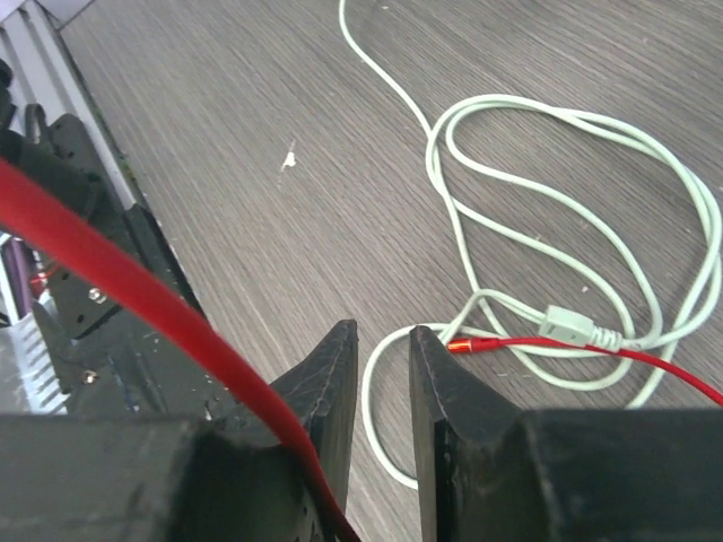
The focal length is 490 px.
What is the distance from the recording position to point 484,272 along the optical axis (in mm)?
247

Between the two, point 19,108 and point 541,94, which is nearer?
point 541,94

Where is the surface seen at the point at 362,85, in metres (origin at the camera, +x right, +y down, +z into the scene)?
(0.001, -0.122, 0.322)

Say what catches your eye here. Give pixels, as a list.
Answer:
- mint cable (571, 325)

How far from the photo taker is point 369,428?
0.24 meters

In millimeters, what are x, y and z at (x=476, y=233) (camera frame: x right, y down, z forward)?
(61, -20, 256)

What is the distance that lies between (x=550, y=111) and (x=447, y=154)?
0.195 feet

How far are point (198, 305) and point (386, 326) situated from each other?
12.8 centimetres

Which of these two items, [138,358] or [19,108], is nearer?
[138,358]

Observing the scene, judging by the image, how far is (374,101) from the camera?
1.027ft

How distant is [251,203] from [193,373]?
111 mm

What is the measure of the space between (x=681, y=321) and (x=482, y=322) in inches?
3.36

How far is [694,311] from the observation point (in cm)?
20.1

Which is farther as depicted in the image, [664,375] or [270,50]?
[270,50]

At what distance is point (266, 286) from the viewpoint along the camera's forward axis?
0.30 meters

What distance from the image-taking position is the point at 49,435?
3.5 cm

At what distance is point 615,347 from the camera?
0.18 m

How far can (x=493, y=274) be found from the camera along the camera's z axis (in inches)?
9.62
